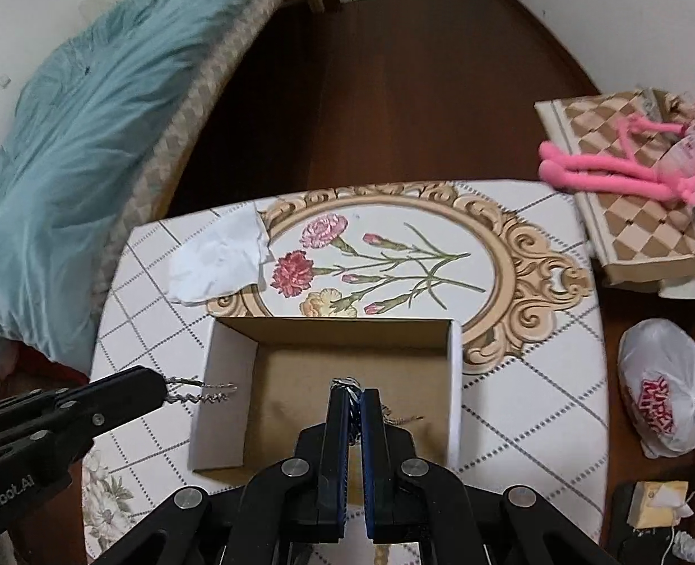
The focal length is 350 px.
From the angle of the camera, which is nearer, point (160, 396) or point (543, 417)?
point (160, 396)

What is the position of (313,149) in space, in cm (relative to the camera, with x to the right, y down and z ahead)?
(-11.0, -43.2, 106.1)

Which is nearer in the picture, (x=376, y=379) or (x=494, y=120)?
(x=376, y=379)

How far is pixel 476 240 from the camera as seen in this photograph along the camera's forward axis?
0.980 feet

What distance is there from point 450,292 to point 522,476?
163 mm

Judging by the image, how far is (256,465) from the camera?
0.860 feet

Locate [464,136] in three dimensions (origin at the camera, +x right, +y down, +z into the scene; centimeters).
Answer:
(35.0, -44.7, 93.9)

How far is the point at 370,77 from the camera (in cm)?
117.2

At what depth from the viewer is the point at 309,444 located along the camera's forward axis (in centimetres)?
8.9

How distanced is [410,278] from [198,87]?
661 mm

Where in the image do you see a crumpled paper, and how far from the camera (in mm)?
(219, 260), 354 mm

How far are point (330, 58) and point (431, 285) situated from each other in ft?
4.73

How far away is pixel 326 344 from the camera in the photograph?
0.924 ft

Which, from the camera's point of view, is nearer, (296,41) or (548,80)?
(548,80)

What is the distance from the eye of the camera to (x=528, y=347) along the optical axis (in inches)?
9.78

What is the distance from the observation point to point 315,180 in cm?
99.9

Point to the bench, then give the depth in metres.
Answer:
(524,378), 0.239 metres

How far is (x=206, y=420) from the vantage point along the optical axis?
0.23m

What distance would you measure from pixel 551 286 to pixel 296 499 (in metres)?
0.27

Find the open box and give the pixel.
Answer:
(296, 384)
